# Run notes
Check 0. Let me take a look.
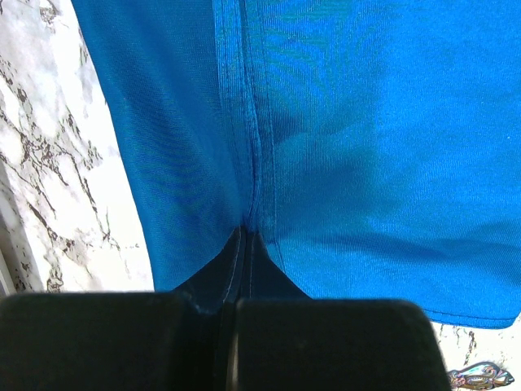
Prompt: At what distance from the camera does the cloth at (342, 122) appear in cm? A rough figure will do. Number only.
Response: 13

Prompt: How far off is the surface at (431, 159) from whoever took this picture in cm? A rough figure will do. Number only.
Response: 13

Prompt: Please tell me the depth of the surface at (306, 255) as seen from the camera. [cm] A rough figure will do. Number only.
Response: 15

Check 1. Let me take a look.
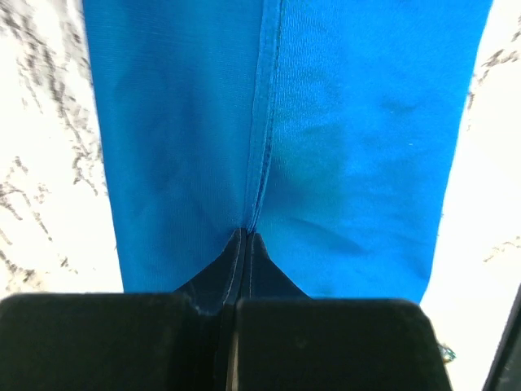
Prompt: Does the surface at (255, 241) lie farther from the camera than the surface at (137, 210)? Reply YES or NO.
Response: NO

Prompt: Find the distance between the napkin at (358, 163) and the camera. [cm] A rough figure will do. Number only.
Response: 15

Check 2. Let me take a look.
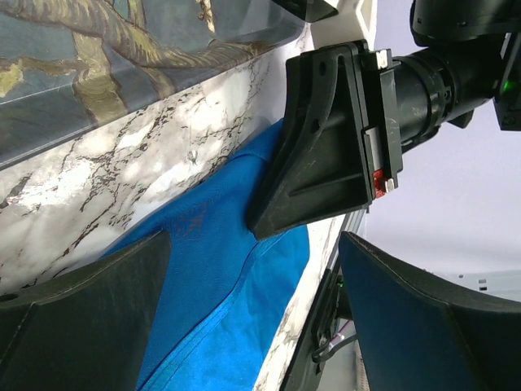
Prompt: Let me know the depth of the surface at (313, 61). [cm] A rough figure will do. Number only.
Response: 19

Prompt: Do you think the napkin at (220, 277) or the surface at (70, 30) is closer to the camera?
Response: surface at (70, 30)

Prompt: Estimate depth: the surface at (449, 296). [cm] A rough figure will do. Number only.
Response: 7

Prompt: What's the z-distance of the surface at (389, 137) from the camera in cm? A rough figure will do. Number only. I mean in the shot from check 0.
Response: 13

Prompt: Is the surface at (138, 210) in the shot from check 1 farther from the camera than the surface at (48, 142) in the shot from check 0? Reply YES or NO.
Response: YES

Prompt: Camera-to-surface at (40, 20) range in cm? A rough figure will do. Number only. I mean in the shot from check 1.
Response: 12

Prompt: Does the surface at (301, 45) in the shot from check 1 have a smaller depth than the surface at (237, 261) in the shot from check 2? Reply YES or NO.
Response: YES

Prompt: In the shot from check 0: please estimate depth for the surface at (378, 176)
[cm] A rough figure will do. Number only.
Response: 13

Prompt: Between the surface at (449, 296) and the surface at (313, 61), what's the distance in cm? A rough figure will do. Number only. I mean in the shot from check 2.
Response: 16

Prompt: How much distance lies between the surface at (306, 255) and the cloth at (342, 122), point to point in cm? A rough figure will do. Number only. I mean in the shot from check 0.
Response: 6

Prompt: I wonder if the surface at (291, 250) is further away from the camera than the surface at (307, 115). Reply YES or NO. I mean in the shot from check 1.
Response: YES

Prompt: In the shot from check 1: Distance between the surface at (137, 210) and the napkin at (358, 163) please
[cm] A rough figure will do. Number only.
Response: 11

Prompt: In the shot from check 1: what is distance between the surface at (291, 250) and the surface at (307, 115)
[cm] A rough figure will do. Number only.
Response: 7

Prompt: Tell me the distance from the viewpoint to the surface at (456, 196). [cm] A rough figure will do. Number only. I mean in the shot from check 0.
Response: 14

